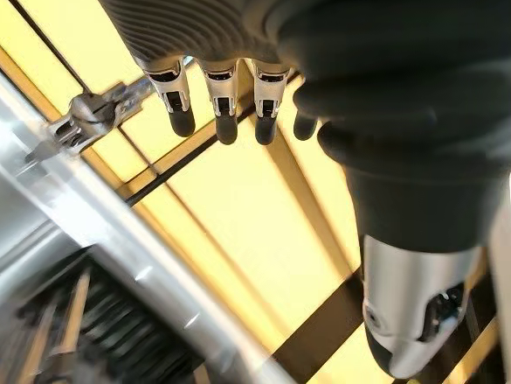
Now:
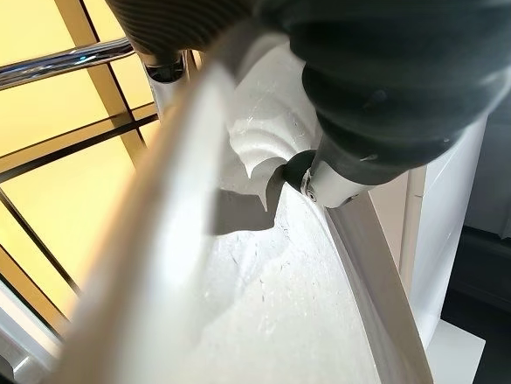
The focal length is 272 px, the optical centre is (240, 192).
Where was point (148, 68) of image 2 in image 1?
on the gripper
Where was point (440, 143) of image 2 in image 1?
on the gripper
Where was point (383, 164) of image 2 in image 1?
on the gripper
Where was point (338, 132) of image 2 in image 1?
on the gripper
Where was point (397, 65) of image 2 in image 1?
on the gripper
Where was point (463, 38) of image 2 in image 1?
on the gripper
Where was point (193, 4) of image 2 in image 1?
on the gripper
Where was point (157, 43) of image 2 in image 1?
on the gripper
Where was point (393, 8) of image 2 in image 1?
on the gripper
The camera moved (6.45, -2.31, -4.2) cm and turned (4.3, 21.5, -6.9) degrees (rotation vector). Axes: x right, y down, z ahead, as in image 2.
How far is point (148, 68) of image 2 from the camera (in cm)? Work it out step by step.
Same point in image 1: it moves with the camera, so can't triangulate
Estimated depth ≈ 9.8 cm
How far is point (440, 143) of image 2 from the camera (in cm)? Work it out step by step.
Same point in image 1: it moves with the camera, so can't triangulate
Estimated depth ≈ 6.0 cm
